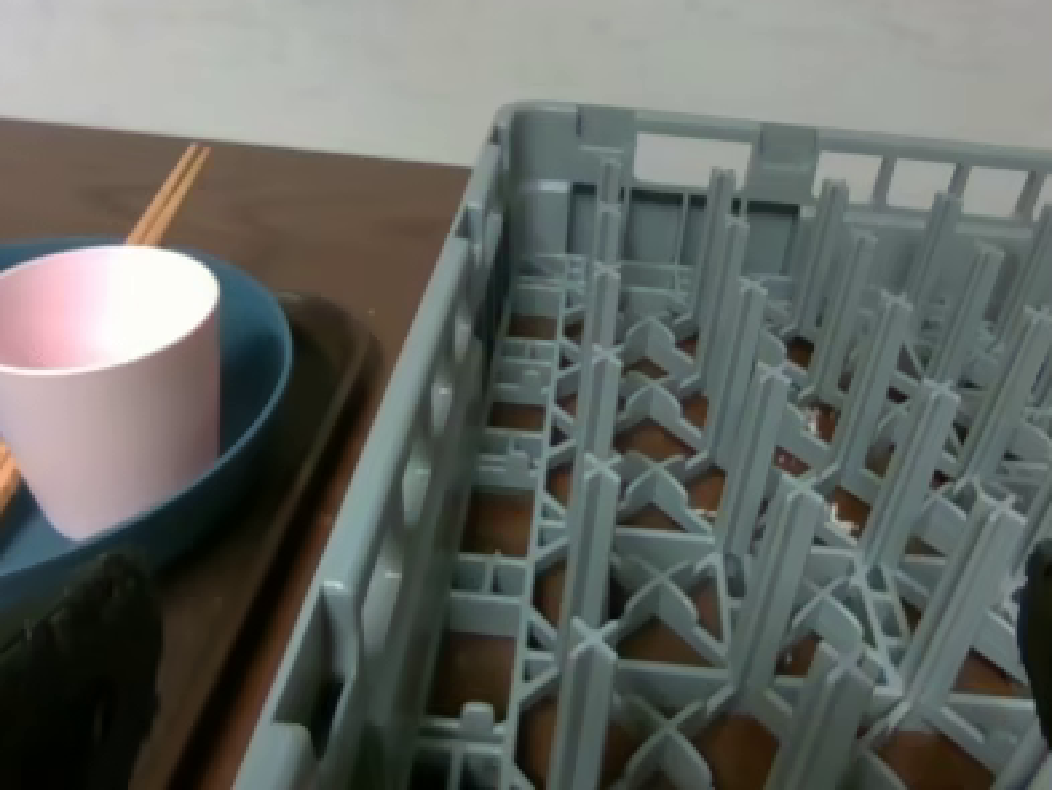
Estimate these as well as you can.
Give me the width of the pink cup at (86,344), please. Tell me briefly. The pink cup at (86,344) is approximately 0.070 metres in width.
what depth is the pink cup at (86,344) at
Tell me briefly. The distance between the lens and the pink cup at (86,344) is 0.305 metres.
